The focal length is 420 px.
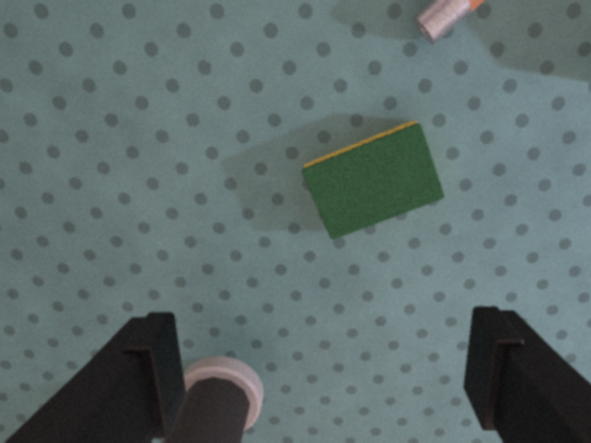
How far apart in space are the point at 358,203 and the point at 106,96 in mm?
234

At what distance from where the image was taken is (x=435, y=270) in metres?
0.40

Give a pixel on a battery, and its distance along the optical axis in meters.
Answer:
(442, 17), 0.305 meters

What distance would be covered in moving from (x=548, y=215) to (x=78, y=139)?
1.408 feet

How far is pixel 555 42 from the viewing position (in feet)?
1.06

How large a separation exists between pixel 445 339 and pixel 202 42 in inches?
14.10

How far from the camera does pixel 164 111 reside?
14.71 inches

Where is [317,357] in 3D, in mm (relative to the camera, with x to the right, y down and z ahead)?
(23, 143, 440)

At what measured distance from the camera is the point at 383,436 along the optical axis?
1.529ft

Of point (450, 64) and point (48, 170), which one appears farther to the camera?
point (48, 170)

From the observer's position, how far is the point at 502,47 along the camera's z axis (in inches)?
12.97

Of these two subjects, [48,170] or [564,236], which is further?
[48,170]

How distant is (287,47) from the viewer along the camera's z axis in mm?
347

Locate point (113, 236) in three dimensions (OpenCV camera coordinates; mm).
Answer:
(-171, 15, 417)

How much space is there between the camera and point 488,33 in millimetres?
328

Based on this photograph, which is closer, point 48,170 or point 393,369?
point 48,170

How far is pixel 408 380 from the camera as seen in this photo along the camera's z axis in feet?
1.44

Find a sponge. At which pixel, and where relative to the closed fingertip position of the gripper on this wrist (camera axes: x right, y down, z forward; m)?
[373,180], offset (0.059, -0.067, 0.246)

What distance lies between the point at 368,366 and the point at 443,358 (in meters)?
0.08
